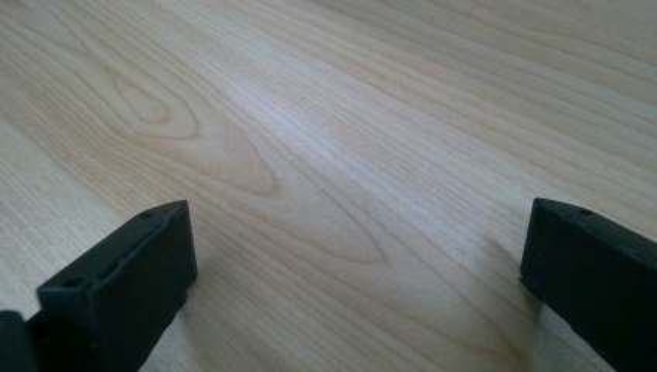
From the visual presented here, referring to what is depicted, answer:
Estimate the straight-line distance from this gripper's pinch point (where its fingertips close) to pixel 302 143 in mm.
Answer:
27

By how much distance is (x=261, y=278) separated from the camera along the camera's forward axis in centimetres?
9.4

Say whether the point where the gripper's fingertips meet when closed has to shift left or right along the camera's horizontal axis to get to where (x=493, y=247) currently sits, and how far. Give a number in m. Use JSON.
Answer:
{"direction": "right", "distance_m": 0.040}

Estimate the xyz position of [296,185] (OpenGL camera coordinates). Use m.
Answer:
(-0.010, 0.000, -0.107)

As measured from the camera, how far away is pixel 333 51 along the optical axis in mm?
134

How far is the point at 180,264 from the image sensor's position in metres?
0.074

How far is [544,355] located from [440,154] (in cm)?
6.3

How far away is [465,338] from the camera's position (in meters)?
0.088

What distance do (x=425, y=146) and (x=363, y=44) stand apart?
53mm

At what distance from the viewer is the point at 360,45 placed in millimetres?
136

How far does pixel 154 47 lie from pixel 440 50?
11.6 cm

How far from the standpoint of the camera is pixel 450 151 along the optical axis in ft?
0.373

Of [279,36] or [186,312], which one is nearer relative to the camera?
[186,312]

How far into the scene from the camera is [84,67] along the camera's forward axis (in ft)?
0.429

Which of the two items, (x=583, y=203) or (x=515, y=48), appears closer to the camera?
(x=583, y=203)

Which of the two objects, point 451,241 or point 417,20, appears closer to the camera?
point 451,241

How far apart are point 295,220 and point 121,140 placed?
6.8cm

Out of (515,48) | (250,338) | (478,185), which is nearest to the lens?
(250,338)

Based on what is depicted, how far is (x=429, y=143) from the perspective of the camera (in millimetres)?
115

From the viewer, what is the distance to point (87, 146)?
0.114 meters

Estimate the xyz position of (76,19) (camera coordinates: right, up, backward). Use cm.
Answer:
(-10.8, 7.2, -14.4)

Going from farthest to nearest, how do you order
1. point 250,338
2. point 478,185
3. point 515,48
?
point 515,48 → point 478,185 → point 250,338

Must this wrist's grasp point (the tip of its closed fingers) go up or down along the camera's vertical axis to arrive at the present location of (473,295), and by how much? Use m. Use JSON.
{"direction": "down", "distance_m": 0.024}

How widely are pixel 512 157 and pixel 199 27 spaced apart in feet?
0.436

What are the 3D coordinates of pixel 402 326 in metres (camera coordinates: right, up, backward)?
(0.020, -0.037, -0.089)

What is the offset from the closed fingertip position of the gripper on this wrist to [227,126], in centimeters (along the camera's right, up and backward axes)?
(-4.4, 2.7, -0.5)

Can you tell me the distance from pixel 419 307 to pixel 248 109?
0.282 feet
